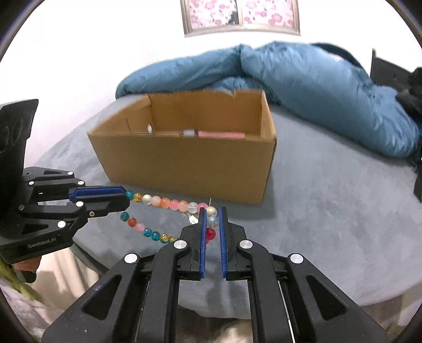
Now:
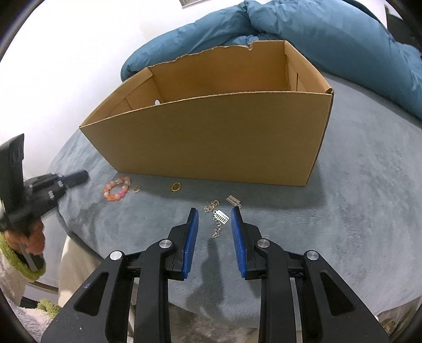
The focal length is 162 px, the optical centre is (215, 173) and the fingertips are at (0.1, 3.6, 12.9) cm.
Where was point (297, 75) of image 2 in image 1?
[263, 122]
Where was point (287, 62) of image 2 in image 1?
[261, 110]
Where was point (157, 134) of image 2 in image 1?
[151, 154]
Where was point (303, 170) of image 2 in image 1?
[258, 193]
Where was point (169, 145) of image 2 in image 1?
[158, 164]
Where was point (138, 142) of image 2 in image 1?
[135, 158]
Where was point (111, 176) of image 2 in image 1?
[104, 183]
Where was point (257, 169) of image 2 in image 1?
[221, 189]
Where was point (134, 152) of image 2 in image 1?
[130, 165]
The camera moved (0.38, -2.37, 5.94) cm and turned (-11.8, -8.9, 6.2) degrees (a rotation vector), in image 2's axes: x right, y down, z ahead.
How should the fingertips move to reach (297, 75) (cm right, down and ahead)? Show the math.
Same point in image 1: (263, 122)
Lens distortion: too large to triangulate
Depth by eye: about 15.6 cm
Right of the camera: about 10.2 cm
Down from the camera: about -12.2 cm
From the fingertips = (right, down, depth) - fingertips = (10.2, -12.2, 15.6) - (0.1, 3.6, 12.9) = (10.1, -15.8, 2.7) cm
Between the fingers? no
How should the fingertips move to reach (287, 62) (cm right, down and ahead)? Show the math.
Same point in image 1: (261, 110)
Lens distortion: too large to triangulate
Depth by eye: about 20.8 cm
Right of the camera: about 12.2 cm
Down from the camera: about -18.9 cm
From the fingertips = (right, down, depth) - fingertips = (12.2, -18.9, 20.8) - (0.1, 3.6, 12.9) = (12.1, -22.5, 7.9) cm
Between the fingers? no
